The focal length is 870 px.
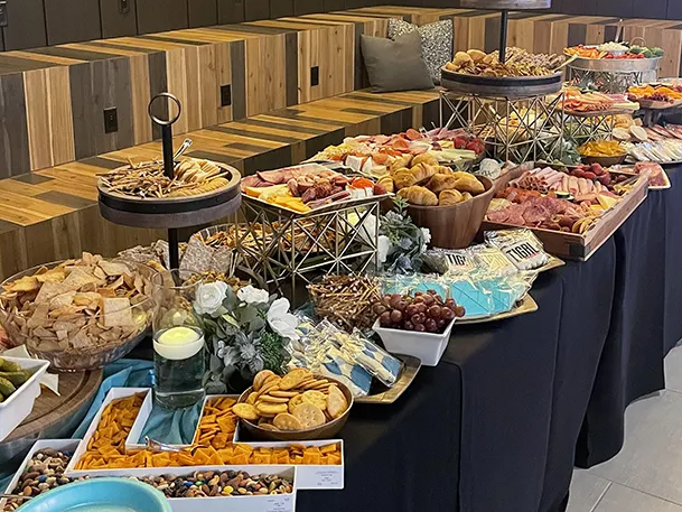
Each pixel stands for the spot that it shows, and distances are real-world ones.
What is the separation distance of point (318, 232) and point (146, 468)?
27.1 inches

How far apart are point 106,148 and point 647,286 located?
2143 mm

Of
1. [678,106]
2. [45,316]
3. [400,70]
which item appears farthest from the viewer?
[400,70]

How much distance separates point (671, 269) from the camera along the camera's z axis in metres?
2.85

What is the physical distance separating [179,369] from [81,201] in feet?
5.76

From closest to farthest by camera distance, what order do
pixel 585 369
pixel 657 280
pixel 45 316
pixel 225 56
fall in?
pixel 45 316 → pixel 585 369 → pixel 657 280 → pixel 225 56

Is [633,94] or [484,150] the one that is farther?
[633,94]

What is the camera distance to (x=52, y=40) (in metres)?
3.87

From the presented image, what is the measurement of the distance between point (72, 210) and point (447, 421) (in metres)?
1.74

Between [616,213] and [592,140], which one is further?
[592,140]

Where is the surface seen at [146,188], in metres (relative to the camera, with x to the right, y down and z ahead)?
(-0.32, -0.11, 1.42)

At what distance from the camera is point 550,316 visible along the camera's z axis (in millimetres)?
1825

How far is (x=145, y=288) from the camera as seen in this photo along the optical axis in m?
1.39

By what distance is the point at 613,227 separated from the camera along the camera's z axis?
2.19 metres

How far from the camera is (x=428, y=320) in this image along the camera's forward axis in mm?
1458

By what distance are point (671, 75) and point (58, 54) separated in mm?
3615

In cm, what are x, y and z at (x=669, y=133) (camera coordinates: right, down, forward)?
(117, -44, 309)

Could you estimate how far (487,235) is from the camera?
6.57 ft

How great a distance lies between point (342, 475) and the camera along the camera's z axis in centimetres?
111

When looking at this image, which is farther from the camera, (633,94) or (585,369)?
(633,94)

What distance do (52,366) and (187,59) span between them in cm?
267

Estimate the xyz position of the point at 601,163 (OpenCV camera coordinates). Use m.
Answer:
(0.82, -0.29, 2.73)

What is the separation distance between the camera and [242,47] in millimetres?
4040
